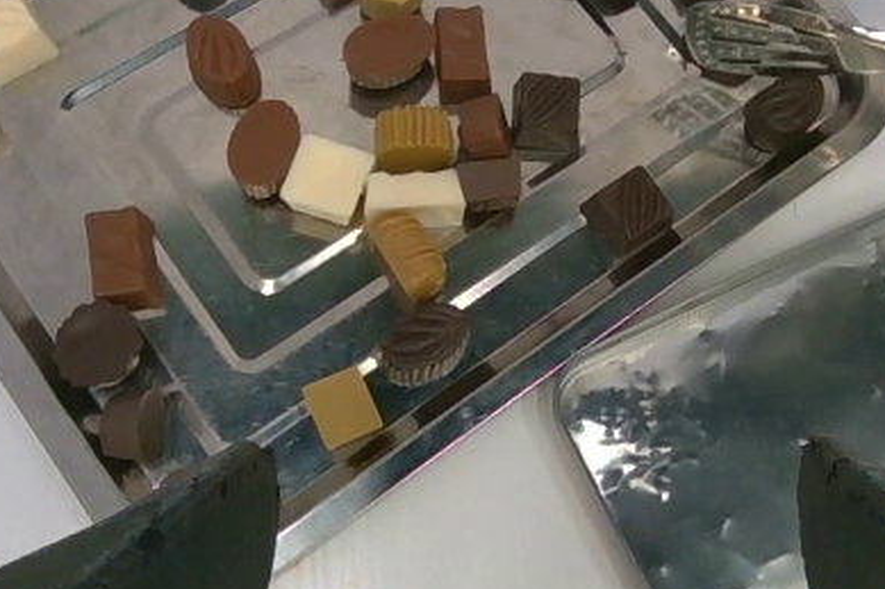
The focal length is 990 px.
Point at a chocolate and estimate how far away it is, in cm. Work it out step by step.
Location: (221, 57)
Edges: (199, 17), (243, 106)
Size in pixels = √((243 - 199)² + (106 - 17)²) = 99 px
Real size ≈ 3.7 cm
Depth = focal length × real size / size in pixels = 990 × 3.7 / 99 = 37.0 cm
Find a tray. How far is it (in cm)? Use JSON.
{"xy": [280, 312], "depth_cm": 35.5}
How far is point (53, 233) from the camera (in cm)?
35.3
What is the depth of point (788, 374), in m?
0.37
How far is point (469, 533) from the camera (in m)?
0.34
